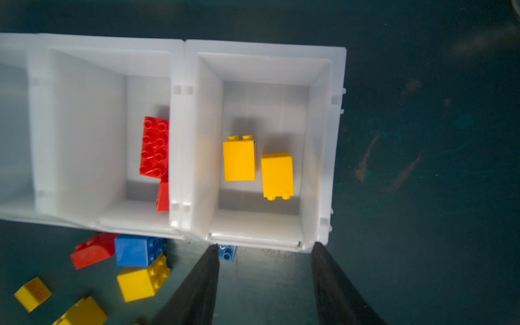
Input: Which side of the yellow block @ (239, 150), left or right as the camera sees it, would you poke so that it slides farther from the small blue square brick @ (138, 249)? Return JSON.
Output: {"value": "left"}
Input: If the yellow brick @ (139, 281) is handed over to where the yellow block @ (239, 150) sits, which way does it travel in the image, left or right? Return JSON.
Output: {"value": "right"}
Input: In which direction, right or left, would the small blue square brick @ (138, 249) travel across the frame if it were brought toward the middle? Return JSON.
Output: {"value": "right"}
